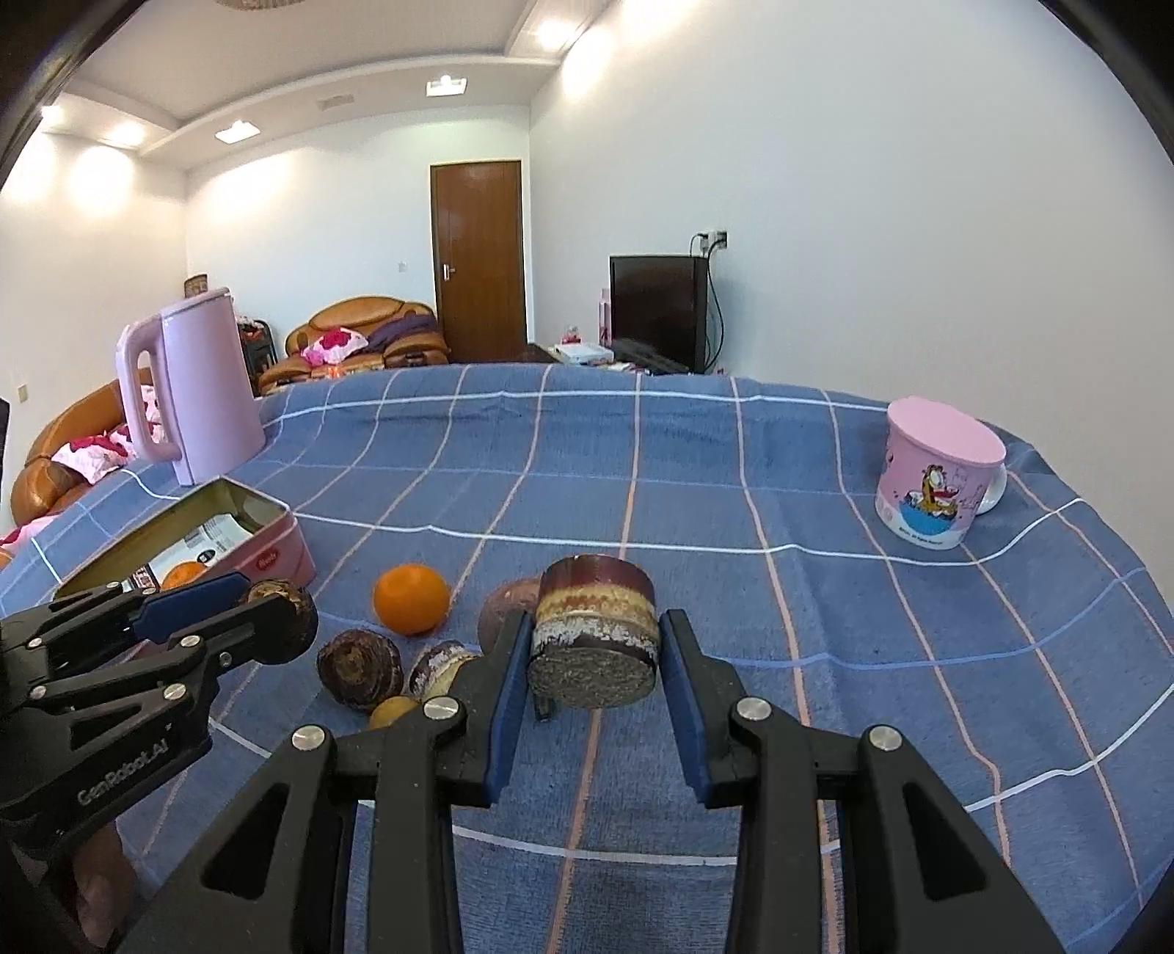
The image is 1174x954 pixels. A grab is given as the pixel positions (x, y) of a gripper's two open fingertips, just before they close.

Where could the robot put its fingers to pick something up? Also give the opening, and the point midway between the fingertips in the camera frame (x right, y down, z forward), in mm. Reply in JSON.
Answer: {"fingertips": [[369, 609], [463, 615]], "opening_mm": 54, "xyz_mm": [-91, 55, 215]}

